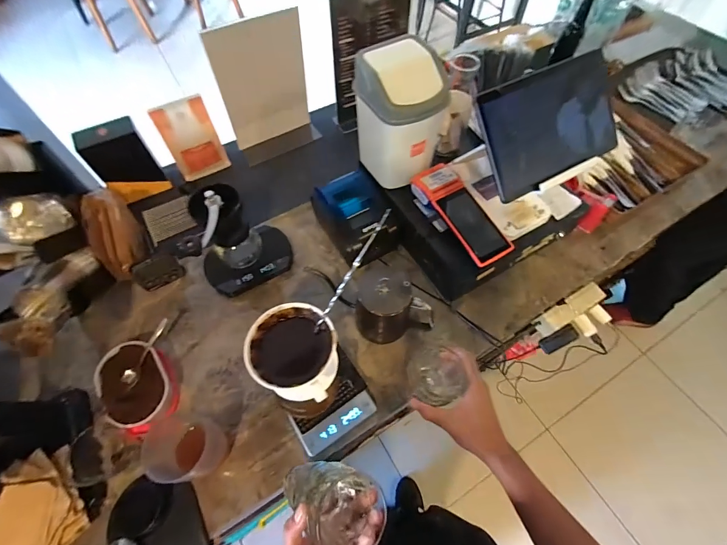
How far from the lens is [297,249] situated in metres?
0.758

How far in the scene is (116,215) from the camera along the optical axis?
67.6cm

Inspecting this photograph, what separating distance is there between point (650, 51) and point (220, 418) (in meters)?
1.534

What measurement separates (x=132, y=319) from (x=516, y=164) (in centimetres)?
73.8

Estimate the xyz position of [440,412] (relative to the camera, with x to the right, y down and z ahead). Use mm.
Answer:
(104, 189, 471)

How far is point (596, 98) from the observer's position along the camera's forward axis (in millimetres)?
532

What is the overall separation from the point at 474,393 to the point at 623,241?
0.555 m

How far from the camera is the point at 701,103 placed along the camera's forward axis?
37.55 inches

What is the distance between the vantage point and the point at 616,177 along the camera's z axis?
81.1 cm

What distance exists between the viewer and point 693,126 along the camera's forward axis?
840mm

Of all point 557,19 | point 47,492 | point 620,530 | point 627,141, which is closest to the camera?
point 47,492

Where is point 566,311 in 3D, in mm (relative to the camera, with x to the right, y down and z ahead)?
(414, 79, 706)

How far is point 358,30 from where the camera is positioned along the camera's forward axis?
0.780 metres

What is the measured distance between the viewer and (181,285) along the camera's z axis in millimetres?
718

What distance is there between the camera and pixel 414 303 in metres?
0.570

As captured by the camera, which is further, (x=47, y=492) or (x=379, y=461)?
(x=379, y=461)

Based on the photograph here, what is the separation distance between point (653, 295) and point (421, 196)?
1.401 metres

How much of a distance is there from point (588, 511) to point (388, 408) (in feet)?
4.054

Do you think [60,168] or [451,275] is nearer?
[451,275]

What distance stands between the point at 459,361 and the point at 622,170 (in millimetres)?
684

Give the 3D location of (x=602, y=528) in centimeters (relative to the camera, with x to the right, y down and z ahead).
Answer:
(86.6, 92.8, 125.6)

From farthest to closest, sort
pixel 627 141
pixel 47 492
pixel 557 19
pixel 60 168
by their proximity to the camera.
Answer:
1. pixel 557 19
2. pixel 627 141
3. pixel 60 168
4. pixel 47 492

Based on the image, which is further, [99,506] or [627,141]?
[627,141]
